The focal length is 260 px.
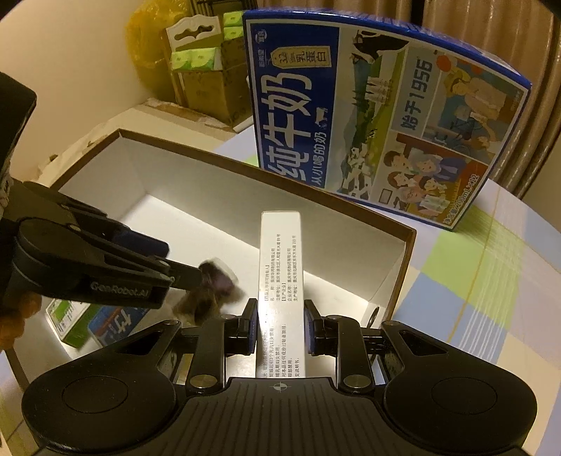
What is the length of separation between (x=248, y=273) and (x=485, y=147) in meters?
0.286

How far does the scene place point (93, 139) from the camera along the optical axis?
106.5cm

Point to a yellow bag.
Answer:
[153, 46]

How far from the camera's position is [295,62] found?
20.7 cm

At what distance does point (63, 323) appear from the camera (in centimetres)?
20.2

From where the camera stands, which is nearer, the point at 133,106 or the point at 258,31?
the point at 258,31

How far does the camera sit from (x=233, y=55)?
837 millimetres

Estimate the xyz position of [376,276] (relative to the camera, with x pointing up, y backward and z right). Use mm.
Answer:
(-29, -214, 82)

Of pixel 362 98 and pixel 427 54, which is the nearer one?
pixel 427 54

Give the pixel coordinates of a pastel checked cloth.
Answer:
(473, 281)

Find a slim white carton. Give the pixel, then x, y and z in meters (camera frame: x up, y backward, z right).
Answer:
[281, 277], at (-0.018, -0.136, 0.000)

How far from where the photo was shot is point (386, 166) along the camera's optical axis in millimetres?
268

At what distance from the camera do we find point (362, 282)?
0.234 metres

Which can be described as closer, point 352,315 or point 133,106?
point 352,315

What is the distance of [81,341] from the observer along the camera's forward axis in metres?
0.218

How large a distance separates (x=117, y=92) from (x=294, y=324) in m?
1.642

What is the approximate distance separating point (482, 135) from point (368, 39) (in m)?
0.141

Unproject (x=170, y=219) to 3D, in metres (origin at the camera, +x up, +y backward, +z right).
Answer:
(0.031, -0.323, -0.144)

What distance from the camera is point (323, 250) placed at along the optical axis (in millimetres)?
228

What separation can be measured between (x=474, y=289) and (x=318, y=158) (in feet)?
0.822
